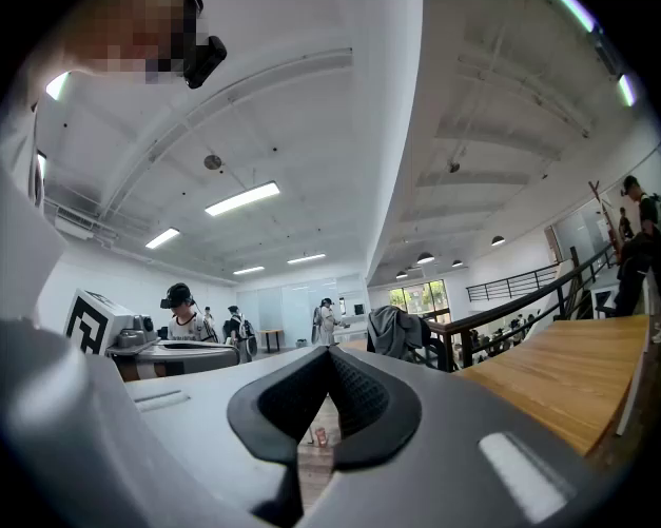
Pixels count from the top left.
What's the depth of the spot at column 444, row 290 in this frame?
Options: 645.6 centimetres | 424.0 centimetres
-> 645.6 centimetres
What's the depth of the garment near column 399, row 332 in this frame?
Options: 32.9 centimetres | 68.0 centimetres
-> 68.0 centimetres
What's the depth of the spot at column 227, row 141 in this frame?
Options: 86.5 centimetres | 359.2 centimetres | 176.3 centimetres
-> 176.3 centimetres
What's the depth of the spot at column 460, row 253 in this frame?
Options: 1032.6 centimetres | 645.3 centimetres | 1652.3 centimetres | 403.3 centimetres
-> 645.3 centimetres
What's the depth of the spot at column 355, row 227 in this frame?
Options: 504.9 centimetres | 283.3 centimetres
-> 504.9 centimetres
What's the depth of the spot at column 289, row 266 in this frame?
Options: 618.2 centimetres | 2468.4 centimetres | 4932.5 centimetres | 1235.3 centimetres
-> 618.2 centimetres
